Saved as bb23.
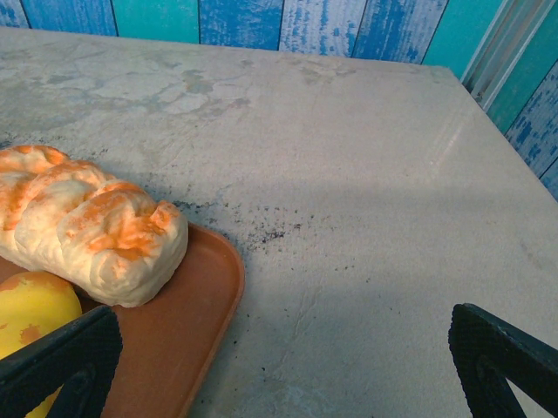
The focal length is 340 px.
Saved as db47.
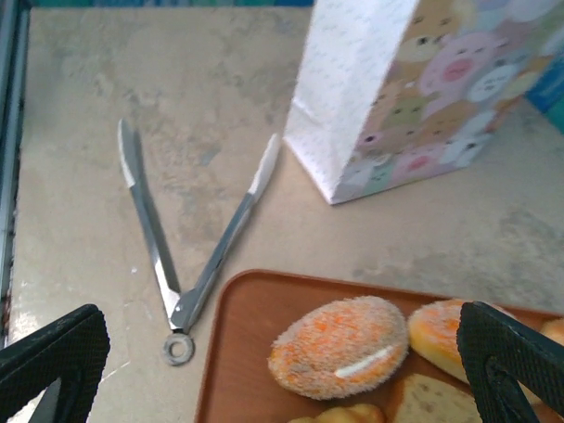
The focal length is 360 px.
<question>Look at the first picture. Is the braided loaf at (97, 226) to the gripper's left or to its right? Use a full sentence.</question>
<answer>To grasp the braided loaf at (97, 226), the jaws have to slide left.</answer>
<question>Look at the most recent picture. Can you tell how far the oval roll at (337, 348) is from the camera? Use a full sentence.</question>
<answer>Along the camera's viewing axis, the oval roll at (337, 348) is 24.5 centimetres out.</answer>
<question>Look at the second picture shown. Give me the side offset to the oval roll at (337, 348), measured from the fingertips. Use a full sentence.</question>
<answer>Measured sideways from the fingers, the position of the oval roll at (337, 348) is 3.8 centimetres right.</answer>
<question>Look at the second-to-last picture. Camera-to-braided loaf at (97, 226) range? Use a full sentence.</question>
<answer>The braided loaf at (97, 226) sits 15.3 centimetres from the camera.</answer>
